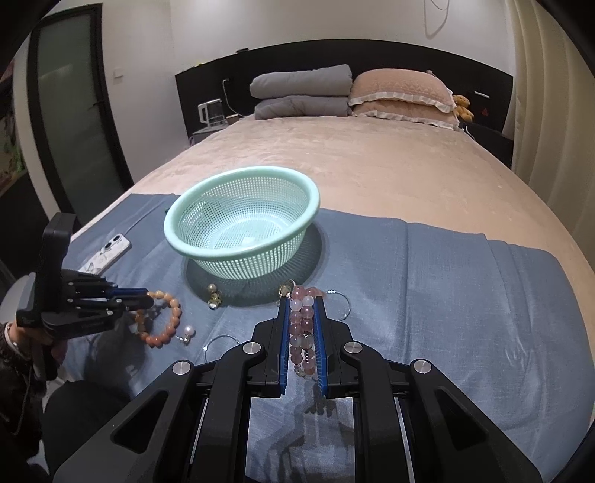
farther object (the spot at pixel (213, 200) | the spot at pixel (260, 77))	spot at pixel (260, 77)
depth order the spot at pixel (337, 309) vs the spot at pixel (400, 206) - farther	spot at pixel (400, 206)
the spot at pixel (384, 111) rearward offset from the spot at pixel (452, 286) (cm)	87
estimated depth of the spot at pixel (430, 95) (cm)	92
the spot at pixel (400, 206) ↔ the spot at pixel (430, 95) distance (cm)	111
Euclidean the spot at pixel (452, 286)–the spot at pixel (260, 77) (cm)	150
d(the spot at pixel (213, 200), the spot at pixel (337, 309)) (cm)	26
